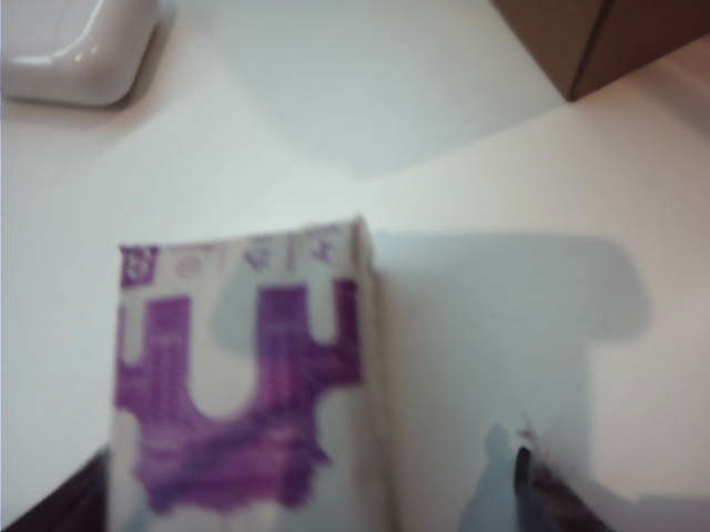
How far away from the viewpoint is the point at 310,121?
0.468 ft

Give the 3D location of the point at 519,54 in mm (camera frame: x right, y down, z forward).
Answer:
(43, -59, 140)

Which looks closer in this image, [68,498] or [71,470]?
[68,498]

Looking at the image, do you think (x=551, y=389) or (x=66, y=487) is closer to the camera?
(x=66, y=487)

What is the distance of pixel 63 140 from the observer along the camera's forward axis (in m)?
0.153

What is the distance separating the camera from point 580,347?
0.114 metres

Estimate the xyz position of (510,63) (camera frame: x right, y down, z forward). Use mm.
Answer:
(40, -56, 139)

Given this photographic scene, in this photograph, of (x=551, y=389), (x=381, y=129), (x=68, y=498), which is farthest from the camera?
(x=381, y=129)

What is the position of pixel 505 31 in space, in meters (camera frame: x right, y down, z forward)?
(0.040, -0.066, 0.143)

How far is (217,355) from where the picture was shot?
0.286 feet

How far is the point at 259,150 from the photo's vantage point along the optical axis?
0.467 feet

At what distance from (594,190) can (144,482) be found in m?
0.115

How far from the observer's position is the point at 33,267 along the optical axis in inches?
5.54

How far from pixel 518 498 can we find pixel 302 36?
0.136m

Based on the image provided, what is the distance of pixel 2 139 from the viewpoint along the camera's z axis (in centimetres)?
15.6

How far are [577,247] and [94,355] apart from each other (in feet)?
0.406

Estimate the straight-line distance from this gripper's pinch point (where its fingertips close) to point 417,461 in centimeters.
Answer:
2.8

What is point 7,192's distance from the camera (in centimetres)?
15.0

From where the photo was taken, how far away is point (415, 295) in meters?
0.123

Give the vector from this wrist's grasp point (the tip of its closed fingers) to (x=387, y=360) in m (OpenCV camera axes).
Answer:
(0.015, -0.016, 0.025)

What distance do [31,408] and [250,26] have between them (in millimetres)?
124

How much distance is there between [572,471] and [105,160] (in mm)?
147

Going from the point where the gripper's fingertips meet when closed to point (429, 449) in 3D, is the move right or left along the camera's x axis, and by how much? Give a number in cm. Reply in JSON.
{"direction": "right", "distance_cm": 2.4}

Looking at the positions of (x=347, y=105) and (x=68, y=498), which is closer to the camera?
(x=68, y=498)

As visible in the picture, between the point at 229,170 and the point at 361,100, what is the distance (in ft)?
0.138

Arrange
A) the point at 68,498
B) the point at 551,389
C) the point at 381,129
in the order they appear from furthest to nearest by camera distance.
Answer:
the point at 381,129 → the point at 551,389 → the point at 68,498
